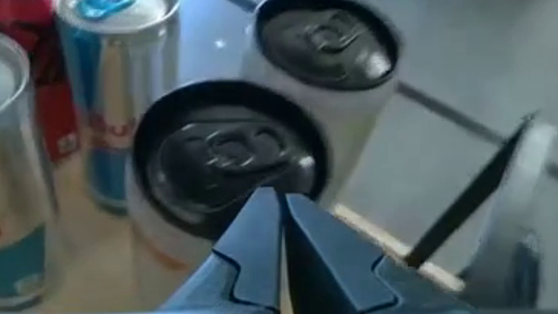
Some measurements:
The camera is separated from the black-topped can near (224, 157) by 147 millimeters.
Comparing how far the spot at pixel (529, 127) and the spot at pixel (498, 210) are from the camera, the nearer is the spot at pixel (498, 210).
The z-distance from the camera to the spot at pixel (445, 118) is 1772 millimeters.
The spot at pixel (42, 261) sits 219 millimeters from the camera.
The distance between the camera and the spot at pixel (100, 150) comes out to 239 millimeters.
